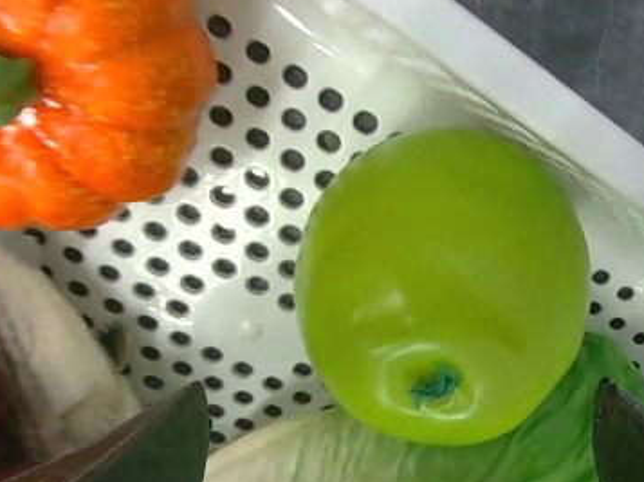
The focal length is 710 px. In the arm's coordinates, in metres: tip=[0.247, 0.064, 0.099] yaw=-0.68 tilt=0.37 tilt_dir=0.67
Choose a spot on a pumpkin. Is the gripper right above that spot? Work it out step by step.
Pumpkin: at (24, 60)
Spot straight below the gripper: (393, 364)
Gap right in the picture ≈ -0.073 m
Gap up in the picture ≈ 0.066 m
Picture right, in the arm's axes = (cos(yaw), sin(yaw)) = (cos(-0.68), sin(-0.68)) = (0.778, -0.629)
Picture up, in the arm's axes = (-sin(yaw), cos(yaw)) = (0.629, 0.778)
Move = gap right × picture right + gap up × picture up = -0.073 × (0.778, -0.629) + 0.066 × (0.629, 0.778) = (-0.015, 0.097) m
New position = tip + move = (0.247, 0.064) + (-0.015, 0.097) = (0.232, 0.161) m
Distance to move = √((-0.015)² + 0.097²) = 0.098 m
Lined up (within 0.02 m)? 0.098 ≥ 0.02, so no
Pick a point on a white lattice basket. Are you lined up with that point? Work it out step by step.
White lattice basket: at (345, 55)
Spot straight below the gripper: (393, 364)
Gap right in the picture ≈ -0.007 m
Gap up in the picture ≈ 0.057 m
Picture right, in the arm's axes = (cos(yaw), sin(yaw)) = (cos(-0.68), sin(-0.68)) = (0.778, -0.629)
Picture up, in the arm's axes = (-sin(yaw), cos(yaw)) = (0.629, 0.778)
Move = gap right × picture right + gap up × picture up = -0.007 × (0.778, -0.629) + 0.057 × (0.629, 0.778) = (0.030, 0.049) m
New position = tip + move = (0.247, 0.064) + (0.030, 0.049) = (0.277, 0.113) m
Distance to move = √(0.030² + 0.049²) = 0.057 m
Lined up (within 0.02 m)? 0.057 ≥ 0.02, so no
